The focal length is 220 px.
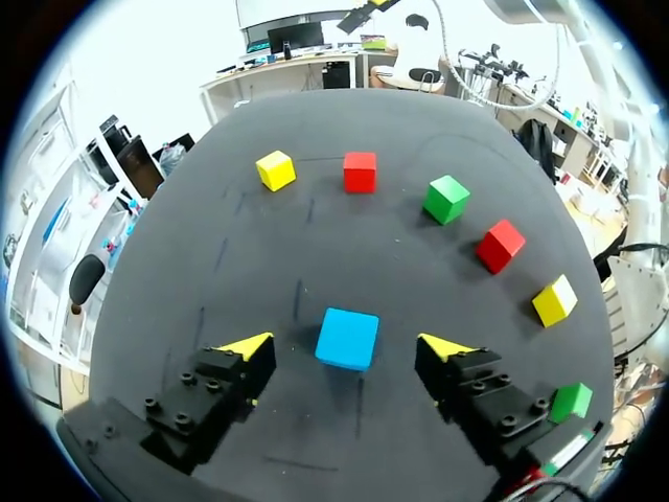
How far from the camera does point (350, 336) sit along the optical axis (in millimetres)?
115

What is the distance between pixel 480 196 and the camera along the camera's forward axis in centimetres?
21.4

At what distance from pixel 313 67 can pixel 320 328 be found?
9.889ft

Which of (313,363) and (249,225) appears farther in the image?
(249,225)

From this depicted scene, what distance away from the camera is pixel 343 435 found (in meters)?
0.106

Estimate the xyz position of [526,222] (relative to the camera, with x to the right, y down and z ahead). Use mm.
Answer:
(214, -39, 192)

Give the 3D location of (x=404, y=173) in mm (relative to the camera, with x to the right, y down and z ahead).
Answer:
(68, -95, 236)

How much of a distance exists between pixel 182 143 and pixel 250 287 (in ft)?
6.555

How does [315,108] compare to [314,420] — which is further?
[315,108]

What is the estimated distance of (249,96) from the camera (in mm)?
2260

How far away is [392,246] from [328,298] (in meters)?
0.069

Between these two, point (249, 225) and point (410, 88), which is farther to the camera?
point (410, 88)

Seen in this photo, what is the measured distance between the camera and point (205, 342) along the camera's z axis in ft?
0.459

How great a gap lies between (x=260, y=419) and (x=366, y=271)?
0.137 metres

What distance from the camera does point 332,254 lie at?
0.589 ft

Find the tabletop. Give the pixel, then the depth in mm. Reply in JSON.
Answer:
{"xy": [210, 263], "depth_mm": 181}

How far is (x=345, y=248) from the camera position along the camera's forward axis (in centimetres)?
18.2

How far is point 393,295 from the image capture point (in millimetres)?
158
